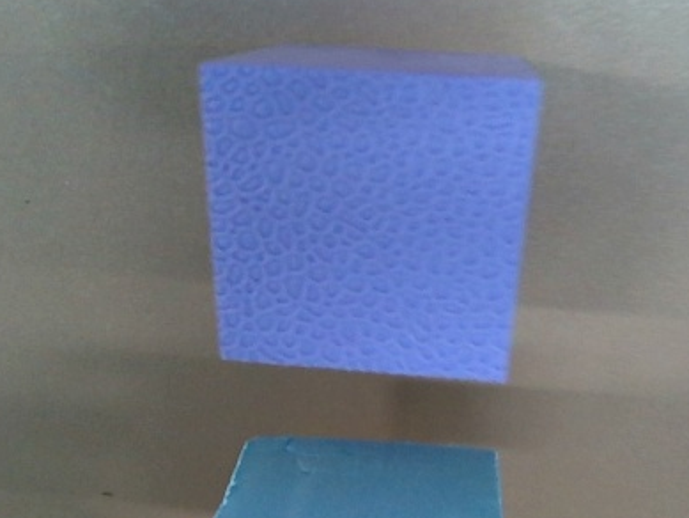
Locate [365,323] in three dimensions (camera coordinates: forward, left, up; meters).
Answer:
(0.135, -0.004, -0.013)

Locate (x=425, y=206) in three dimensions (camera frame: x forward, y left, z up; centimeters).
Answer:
(12.4, -1.5, 0.9)

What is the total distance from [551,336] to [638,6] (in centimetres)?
9.0

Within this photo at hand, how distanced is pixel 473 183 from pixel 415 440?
0.12 m

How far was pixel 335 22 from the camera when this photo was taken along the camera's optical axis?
0.18 meters

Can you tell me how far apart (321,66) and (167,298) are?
11.2cm

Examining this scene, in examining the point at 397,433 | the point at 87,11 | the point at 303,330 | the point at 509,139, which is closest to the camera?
the point at 509,139

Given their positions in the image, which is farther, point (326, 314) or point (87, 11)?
point (87, 11)

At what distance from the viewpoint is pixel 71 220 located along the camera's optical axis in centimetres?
21.1

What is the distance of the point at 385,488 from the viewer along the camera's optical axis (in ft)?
0.47

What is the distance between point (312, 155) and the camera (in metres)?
0.12

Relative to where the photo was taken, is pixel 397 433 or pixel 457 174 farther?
pixel 397 433

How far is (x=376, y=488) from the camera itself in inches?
5.68

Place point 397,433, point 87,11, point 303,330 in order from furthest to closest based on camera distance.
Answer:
1. point 397,433
2. point 87,11
3. point 303,330

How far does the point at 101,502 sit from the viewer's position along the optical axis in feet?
0.82

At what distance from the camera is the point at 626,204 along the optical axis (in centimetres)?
17.9

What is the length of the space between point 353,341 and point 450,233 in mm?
30

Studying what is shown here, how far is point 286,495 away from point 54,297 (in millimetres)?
117

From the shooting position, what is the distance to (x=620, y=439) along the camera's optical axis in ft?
0.67

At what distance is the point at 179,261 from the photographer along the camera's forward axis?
0.686 ft

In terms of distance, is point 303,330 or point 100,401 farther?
point 100,401

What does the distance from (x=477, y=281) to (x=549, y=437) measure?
103 millimetres

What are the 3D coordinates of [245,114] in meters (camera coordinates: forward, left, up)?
(0.126, 0.017, 0.025)
